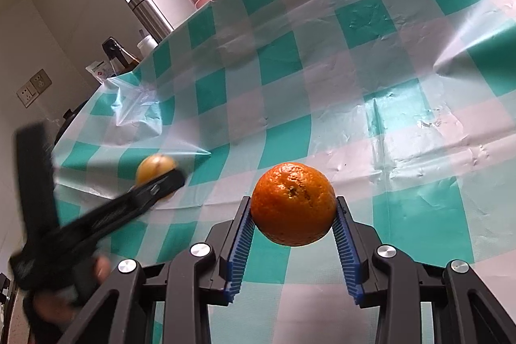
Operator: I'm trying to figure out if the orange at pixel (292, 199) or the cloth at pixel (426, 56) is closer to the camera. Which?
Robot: The orange is closer.
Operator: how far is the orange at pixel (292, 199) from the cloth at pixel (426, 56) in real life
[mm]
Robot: 196 millimeters
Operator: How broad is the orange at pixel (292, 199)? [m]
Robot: 0.036 meters, roughly.
